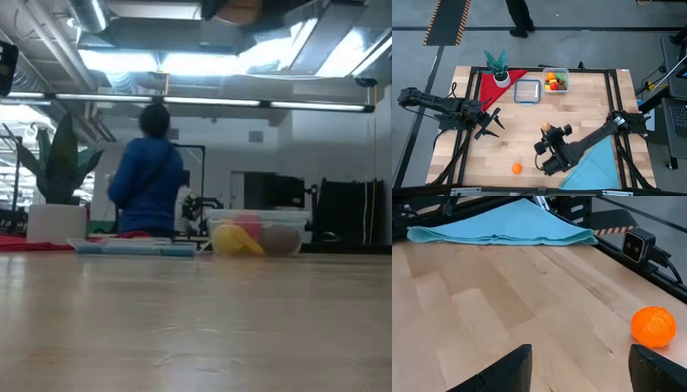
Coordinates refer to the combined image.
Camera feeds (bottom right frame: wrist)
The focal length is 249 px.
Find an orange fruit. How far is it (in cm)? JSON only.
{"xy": [653, 327], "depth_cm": 28.8}
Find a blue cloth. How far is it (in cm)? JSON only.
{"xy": [499, 227], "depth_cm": 56.5}
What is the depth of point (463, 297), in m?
0.408
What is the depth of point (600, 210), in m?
2.595
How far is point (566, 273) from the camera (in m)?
0.432
